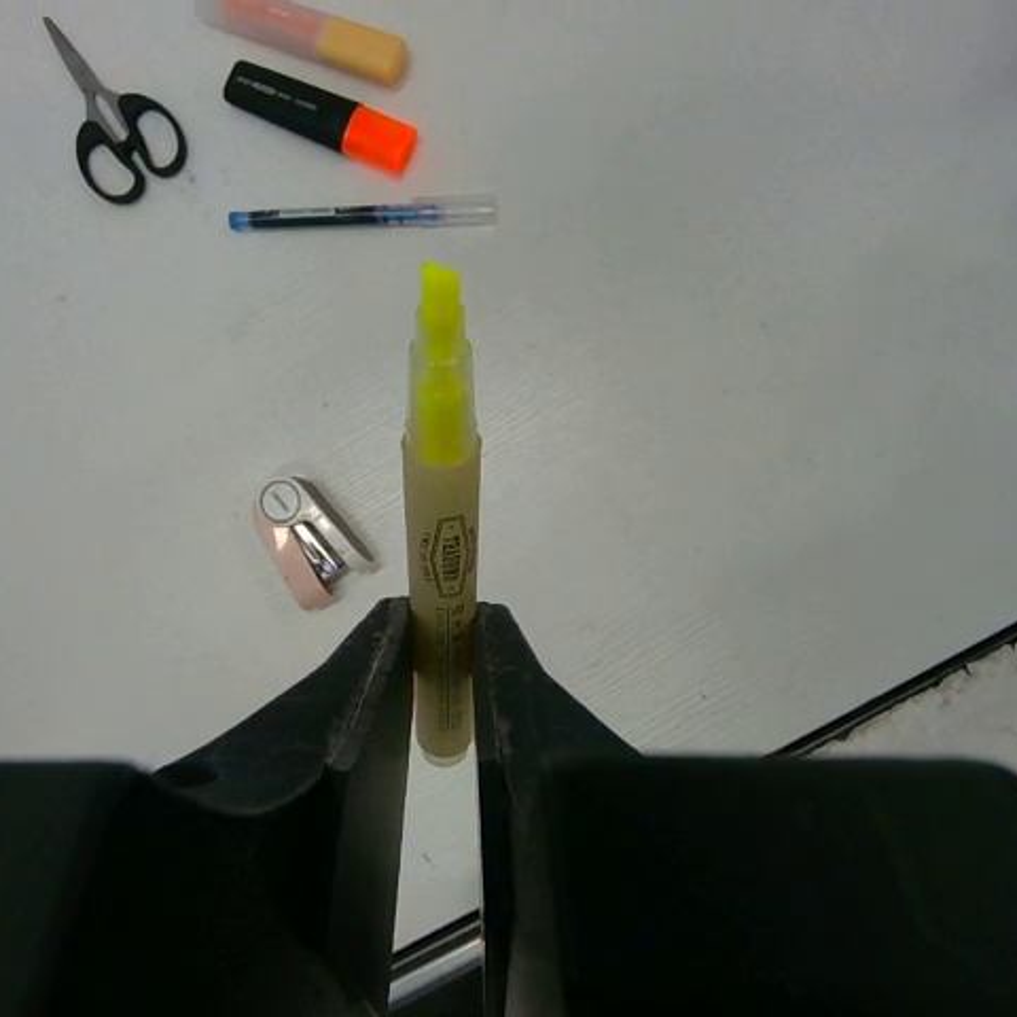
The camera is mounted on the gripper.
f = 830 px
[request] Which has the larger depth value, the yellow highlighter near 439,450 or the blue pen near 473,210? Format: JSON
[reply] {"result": "blue pen"}
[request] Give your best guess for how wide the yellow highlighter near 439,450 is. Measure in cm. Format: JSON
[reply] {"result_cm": 1.0}
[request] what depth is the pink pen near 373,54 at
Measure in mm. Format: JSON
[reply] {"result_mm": 425}
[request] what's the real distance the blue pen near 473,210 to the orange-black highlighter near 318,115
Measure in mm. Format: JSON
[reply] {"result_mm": 94}
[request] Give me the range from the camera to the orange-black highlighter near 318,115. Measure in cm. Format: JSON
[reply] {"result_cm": 42.7}
